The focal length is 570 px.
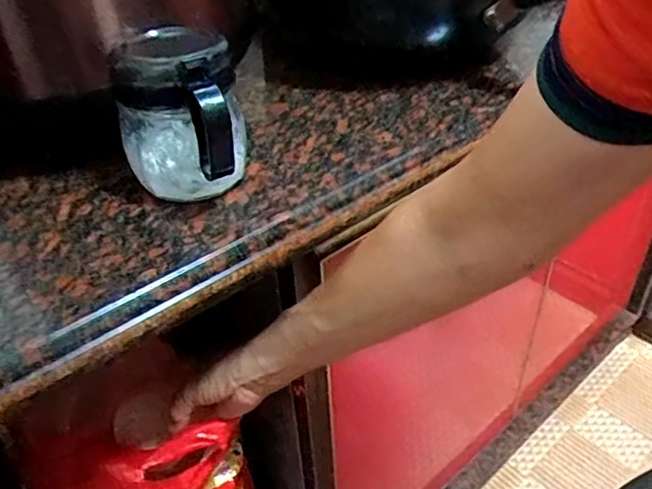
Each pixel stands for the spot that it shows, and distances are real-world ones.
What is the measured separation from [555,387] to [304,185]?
3.041 feet

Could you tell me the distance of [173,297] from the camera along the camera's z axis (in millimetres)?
331

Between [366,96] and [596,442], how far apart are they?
0.92 m

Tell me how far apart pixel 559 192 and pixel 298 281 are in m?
0.24

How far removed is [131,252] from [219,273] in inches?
2.32

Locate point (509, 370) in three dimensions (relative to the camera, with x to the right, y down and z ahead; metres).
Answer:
(0.356, 0.244, 1.110)

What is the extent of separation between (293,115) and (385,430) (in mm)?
668

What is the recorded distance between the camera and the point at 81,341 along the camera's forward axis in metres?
0.30

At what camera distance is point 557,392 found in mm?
1141

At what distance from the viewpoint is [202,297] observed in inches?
13.50

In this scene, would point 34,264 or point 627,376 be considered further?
point 627,376

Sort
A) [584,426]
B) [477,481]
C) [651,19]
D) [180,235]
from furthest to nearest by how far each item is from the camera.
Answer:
1. [584,426]
2. [477,481]
3. [180,235]
4. [651,19]

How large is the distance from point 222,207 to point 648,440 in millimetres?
1061

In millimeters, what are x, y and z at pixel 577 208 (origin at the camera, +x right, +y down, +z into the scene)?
(126, -18, 287)

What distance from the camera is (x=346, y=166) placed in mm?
432

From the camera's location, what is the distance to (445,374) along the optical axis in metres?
1.05

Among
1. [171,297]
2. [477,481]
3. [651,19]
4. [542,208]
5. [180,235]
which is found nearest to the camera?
[651,19]

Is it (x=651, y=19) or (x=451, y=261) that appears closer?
(x=651, y=19)

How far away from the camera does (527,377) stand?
1.12 meters

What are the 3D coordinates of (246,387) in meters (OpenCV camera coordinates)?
(-0.066, 0.118, 0.473)

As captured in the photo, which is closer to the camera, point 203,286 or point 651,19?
point 651,19

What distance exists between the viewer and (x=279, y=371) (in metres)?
0.46

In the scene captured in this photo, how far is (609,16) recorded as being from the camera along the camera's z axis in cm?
22.1
